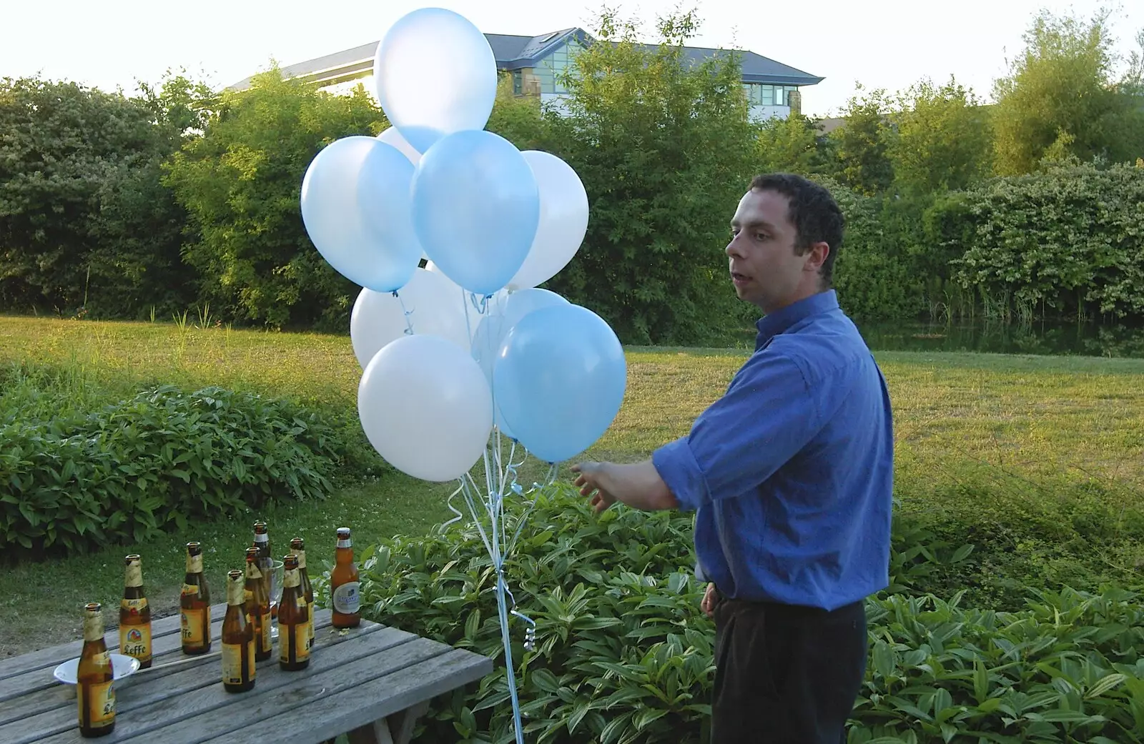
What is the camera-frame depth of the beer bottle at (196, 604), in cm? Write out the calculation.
Opposite edges: (194, 541), (195, 655)
Real span across the line of sight ≈ 31.2 cm
Apparent span = √((195 - 194)² + (655 - 541)²) = 114 px
Focal length ≈ 980 px
Distance from the camera = focal length · real span / apparent span = 980 · 31.2 / 114 = 268.2 cm
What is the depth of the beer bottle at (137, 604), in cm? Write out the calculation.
Opposite edges: (140, 557), (140, 668)
Real span across the line of sight ≈ 29.3 cm
Apparent span = 668 - 557 = 111 px
Distance from the camera = focal length · real span / apparent span = 980 · 29.3 / 111 = 258.7 cm
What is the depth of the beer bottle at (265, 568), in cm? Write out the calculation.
Opposite edges: (253, 524), (275, 616)
Real span across the line of sight ≈ 27.1 cm
Apparent span = √((275 - 253)² + (616 - 524)²) = 95 px
Distance from the camera = focal length · real span / apparent span = 980 · 27.1 / 95 = 279.6 cm
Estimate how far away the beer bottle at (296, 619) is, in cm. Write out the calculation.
Opposite edges: (290, 555), (296, 670)
Real span across the line of sight ≈ 30.8 cm
Apparent span = √((296 - 290)² + (670 - 555)²) = 115 px
Distance from the camera = focal length · real span / apparent span = 980 · 30.8 / 115 = 262.5 cm
